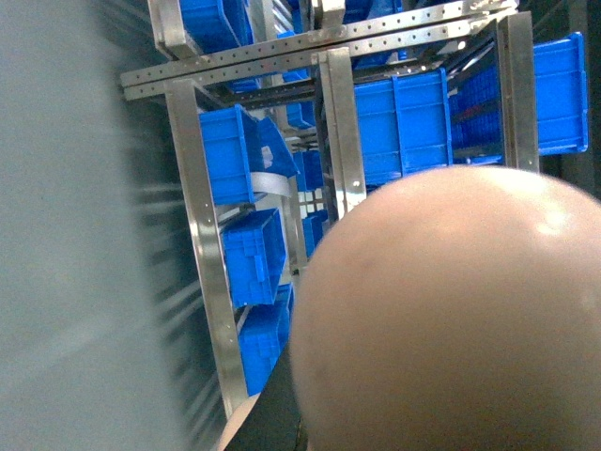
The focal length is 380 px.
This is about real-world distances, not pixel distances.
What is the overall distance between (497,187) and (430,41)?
145.3cm

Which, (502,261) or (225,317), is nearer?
(502,261)

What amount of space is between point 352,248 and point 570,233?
0.036 metres

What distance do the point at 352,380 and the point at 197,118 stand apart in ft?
4.526

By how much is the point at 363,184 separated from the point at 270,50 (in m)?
0.614

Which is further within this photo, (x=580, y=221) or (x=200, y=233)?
(x=200, y=233)

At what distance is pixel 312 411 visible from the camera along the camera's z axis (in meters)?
0.070

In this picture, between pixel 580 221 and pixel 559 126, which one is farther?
pixel 559 126

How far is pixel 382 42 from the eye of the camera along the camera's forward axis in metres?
1.319

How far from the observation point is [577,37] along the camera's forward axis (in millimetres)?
1150

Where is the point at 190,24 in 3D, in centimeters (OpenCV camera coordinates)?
(-42.6, -74.4, 133.0)

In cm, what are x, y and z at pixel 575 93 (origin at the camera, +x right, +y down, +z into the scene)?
(89.3, -47.6, 126.5)

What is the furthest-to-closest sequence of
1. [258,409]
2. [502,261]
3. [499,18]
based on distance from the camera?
1. [499,18]
2. [258,409]
3. [502,261]

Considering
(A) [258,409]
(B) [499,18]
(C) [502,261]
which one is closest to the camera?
(C) [502,261]

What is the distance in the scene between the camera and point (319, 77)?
126.5cm

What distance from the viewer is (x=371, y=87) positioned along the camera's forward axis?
1.232 meters

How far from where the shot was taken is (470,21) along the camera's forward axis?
1.273 m

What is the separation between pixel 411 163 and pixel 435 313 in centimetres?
129.8

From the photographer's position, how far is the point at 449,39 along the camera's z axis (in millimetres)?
1291

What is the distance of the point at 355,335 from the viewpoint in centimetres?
6.4

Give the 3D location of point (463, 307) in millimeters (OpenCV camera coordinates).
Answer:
(24, 11, 58)

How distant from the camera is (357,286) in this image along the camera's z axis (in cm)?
6.6

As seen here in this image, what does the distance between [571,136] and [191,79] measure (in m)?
1.307
